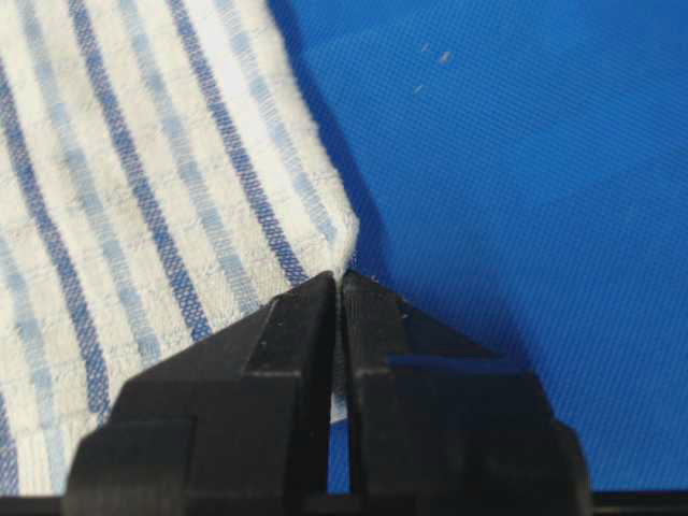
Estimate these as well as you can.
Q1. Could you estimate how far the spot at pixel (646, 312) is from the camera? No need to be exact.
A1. About 163mm

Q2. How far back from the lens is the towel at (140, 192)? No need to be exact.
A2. About 182mm

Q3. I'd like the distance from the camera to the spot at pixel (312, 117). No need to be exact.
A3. About 181mm

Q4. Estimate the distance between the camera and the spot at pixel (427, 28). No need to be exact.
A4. About 182mm

